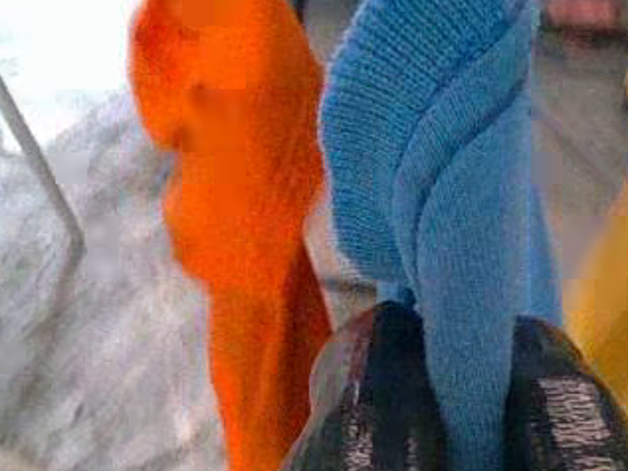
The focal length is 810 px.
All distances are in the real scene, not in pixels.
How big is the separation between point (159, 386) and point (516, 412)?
3.130ft

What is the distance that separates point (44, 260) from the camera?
3.721 ft

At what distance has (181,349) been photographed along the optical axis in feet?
3.359

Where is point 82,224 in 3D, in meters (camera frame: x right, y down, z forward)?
(-0.332, -0.013, 1.186)

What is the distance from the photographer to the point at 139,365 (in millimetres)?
1007

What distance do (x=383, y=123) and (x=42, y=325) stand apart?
1.047 metres

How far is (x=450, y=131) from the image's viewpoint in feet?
0.225

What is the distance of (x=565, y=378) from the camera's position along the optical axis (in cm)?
6.8

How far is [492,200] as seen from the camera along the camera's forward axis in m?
0.068

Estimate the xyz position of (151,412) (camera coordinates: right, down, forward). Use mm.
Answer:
(-193, 212, 958)

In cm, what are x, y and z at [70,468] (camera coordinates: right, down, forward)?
(-27.5, 26.4, 90.9)

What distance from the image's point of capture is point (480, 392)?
68 mm

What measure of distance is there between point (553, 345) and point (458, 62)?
2.7 centimetres

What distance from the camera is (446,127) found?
6.9 cm

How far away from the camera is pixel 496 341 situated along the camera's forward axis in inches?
2.71

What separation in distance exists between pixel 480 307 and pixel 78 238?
3.713 ft

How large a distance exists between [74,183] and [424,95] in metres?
1.237
